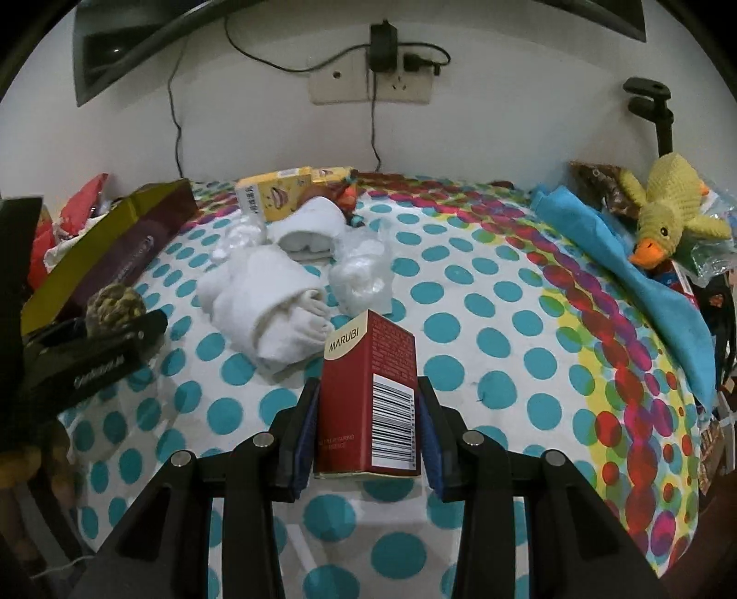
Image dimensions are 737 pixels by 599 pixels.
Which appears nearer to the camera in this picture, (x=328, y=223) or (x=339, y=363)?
(x=339, y=363)

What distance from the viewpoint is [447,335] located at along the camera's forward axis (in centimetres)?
17.7

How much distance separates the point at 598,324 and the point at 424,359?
154 millimetres

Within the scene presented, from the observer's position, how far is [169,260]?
26.0 cm

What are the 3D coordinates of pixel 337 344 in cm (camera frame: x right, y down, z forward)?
(-1.2, 1.3, 11.2)

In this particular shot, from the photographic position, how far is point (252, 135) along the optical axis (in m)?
0.37

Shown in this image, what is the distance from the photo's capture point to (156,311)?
165 millimetres

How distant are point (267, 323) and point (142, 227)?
0.828 ft

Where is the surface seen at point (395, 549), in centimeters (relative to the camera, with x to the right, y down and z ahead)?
(1.2, 10.4, 9.3)

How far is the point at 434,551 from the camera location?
9.1 centimetres

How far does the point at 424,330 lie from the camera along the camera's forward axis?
181mm

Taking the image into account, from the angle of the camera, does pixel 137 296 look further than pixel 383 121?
No

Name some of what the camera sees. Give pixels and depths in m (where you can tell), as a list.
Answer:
- blue cloth [622,277]
- rolled white towels [272,304]: 0.135 m
- polka-dot cloth [507,323]: 0.181 m
- tin box [106,249]
- rope ball [115,304]
- yellow plush duck [668,208]

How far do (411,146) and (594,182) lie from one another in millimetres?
272

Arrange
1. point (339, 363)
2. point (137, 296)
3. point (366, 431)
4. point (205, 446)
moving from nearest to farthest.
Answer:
point (366, 431) → point (339, 363) → point (205, 446) → point (137, 296)

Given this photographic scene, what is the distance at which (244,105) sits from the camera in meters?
0.33

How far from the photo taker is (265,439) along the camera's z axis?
0.07 metres

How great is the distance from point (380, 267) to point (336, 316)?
45 millimetres
